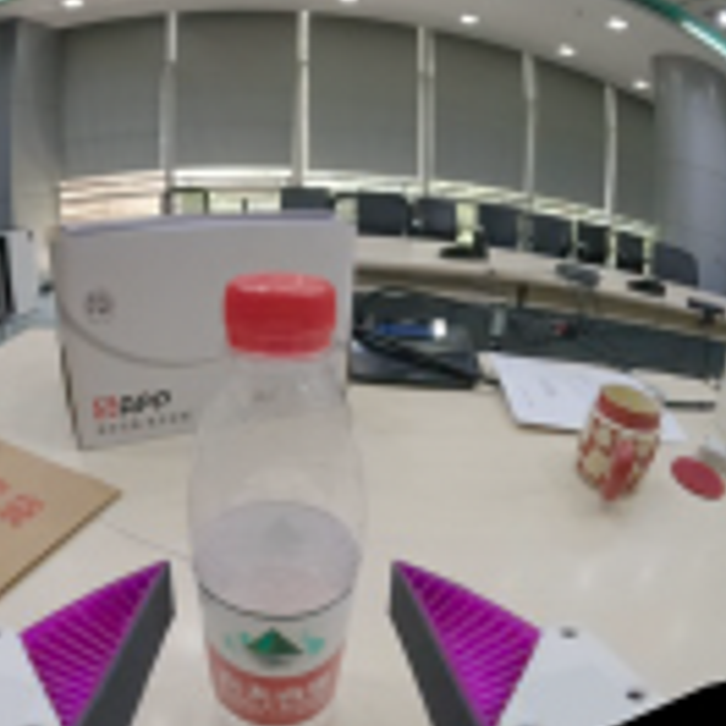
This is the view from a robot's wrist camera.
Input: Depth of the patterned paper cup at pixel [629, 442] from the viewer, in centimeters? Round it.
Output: Roughly 41 cm from the viewpoint.
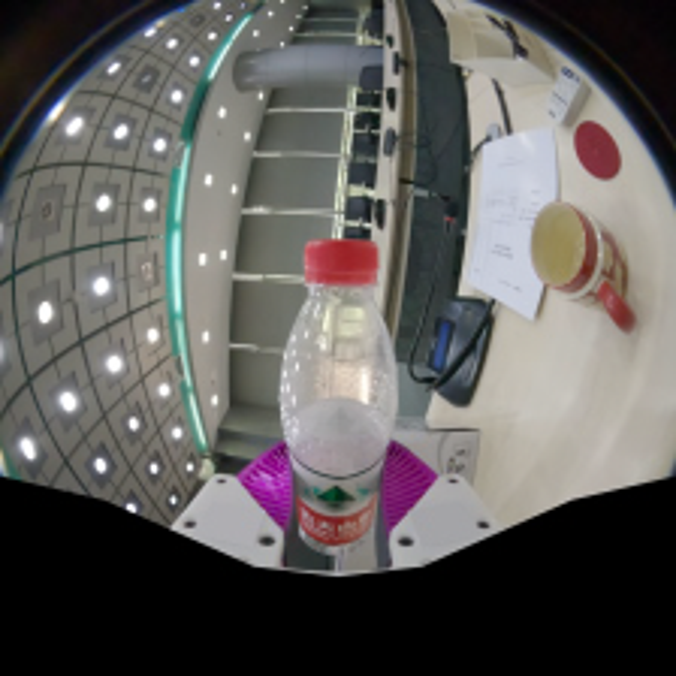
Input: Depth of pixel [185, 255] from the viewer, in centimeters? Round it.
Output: Roughly 290 cm from the viewpoint.
